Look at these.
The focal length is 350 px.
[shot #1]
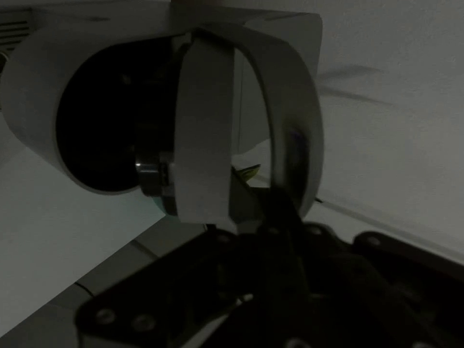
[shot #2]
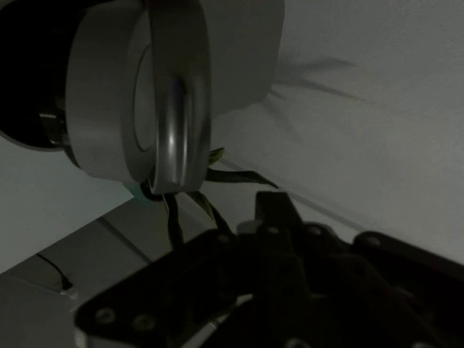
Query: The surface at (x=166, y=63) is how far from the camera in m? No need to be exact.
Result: It's roughly 0.18 m from the lens.
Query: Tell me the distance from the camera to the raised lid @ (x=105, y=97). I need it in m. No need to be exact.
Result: Maybe 0.17 m.
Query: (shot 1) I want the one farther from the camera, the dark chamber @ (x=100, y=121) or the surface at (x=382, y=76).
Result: That's the surface at (x=382, y=76).
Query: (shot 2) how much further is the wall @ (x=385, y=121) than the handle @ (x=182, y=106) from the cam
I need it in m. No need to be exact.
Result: It's 0.46 m deeper.
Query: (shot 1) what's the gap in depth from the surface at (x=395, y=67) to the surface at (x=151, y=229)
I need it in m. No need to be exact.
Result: The surface at (x=151, y=229) sits 0.17 m further back.
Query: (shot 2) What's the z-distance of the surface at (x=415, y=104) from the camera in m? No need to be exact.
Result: Approximately 0.59 m.
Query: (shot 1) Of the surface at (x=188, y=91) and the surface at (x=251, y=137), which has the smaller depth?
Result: The surface at (x=188, y=91) is closer to the camera.
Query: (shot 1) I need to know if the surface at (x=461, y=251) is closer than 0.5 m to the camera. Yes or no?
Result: no
